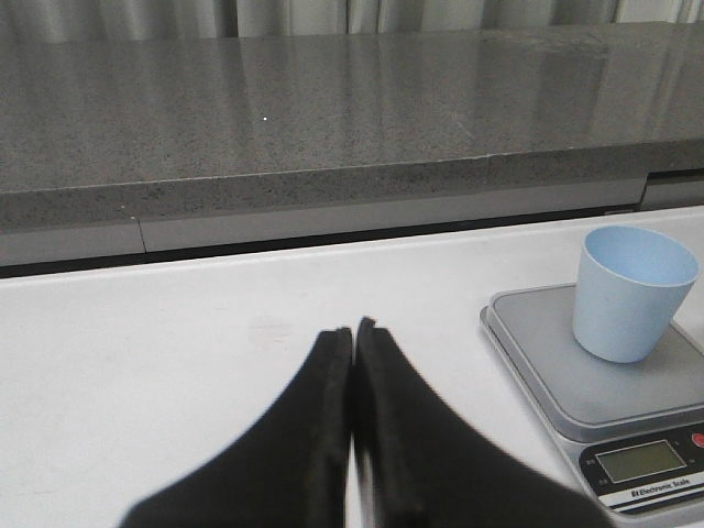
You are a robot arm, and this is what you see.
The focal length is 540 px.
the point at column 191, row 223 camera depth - 0.57 meters.
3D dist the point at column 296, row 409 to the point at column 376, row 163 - 0.49 meters.
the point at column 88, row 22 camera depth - 0.99 meters.
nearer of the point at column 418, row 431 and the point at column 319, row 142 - The point at column 418, row 431.
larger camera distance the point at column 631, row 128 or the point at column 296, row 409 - The point at column 631, row 128.
